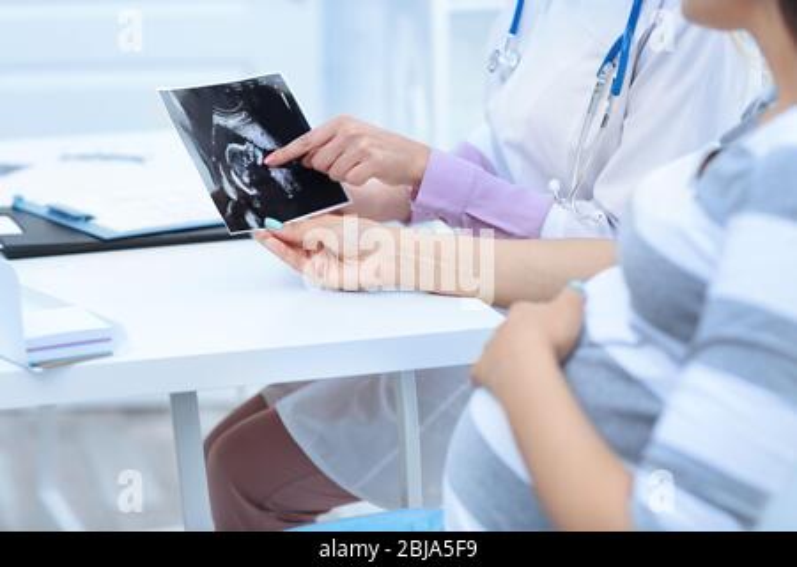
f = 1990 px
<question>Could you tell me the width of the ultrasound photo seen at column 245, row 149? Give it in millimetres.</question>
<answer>122 mm</answer>
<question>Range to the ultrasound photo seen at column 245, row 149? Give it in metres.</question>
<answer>2.017 m</answer>
